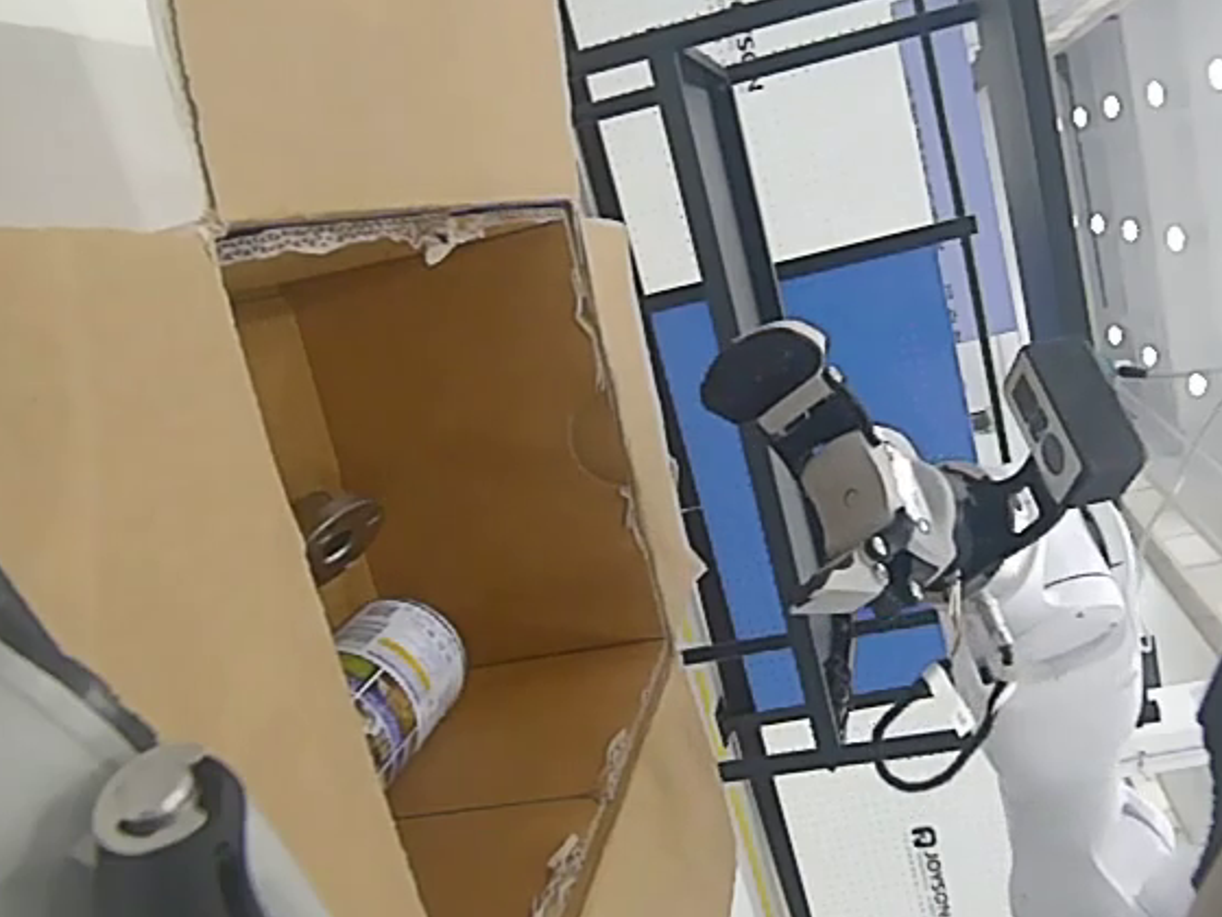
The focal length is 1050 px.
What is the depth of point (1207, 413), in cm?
650.6
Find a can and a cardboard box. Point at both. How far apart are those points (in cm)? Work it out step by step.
Can: at (400, 660), depth ≈ 44.6 cm
Cardboard box: at (391, 308), depth ≈ 51.8 cm
Offset across the image ≈ 16.6 cm
Depth offset = 51.8 - 44.6 = 7.2 cm
Total distance = sqrt(offset across the image^2 + depth offset^2) = sqrt(16.6^2 + 7.2^2) = 18.1 cm
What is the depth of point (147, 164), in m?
0.429
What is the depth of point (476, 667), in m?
0.563
